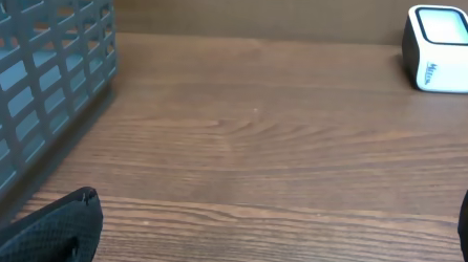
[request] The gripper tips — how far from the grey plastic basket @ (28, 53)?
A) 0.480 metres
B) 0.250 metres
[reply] B
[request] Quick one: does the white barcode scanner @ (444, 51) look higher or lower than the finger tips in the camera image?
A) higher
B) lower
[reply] A
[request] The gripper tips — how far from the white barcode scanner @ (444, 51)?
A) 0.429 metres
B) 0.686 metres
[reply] A
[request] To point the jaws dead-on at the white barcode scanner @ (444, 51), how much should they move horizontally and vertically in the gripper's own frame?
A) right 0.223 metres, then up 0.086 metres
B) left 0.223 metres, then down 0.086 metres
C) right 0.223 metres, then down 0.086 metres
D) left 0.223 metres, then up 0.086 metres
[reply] C
